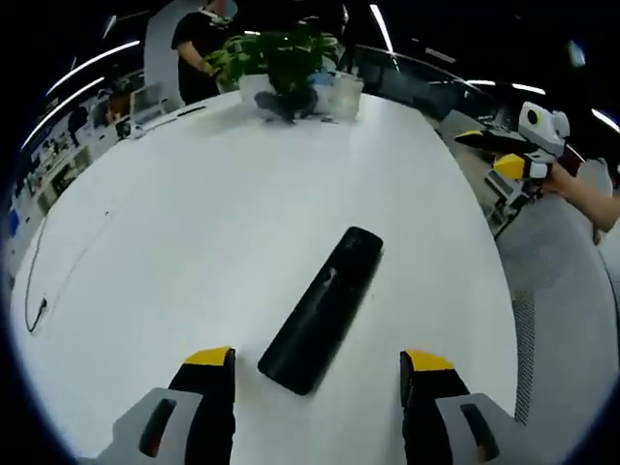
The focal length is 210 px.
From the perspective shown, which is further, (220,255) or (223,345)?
(220,255)

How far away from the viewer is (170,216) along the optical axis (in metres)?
0.194

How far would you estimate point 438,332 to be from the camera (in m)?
0.147

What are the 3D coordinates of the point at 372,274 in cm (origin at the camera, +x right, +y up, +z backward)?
(4.6, -2.1, -17.9)

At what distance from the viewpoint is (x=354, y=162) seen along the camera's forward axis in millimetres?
312

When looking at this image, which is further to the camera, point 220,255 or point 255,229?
point 255,229

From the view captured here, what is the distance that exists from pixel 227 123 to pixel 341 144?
0.309 meters

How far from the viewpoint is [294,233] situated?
198mm

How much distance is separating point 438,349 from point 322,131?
17.54 inches

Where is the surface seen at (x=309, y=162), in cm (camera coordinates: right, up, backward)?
(-1.7, 13.6, -29.3)

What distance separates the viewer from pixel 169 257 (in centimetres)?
16.2

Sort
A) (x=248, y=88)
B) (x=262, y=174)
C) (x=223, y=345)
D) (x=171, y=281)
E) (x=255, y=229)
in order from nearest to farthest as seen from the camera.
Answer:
(x=223, y=345) < (x=171, y=281) < (x=255, y=229) < (x=262, y=174) < (x=248, y=88)

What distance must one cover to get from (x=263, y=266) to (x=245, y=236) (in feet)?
0.131

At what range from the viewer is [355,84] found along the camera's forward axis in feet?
1.337

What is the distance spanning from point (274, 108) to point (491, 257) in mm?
500

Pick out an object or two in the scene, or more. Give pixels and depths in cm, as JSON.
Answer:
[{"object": "remote control", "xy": [323, 308], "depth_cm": 13.7}, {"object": "white table", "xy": [174, 223], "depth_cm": 18.9}]

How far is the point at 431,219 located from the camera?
244 millimetres

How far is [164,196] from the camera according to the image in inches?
8.51
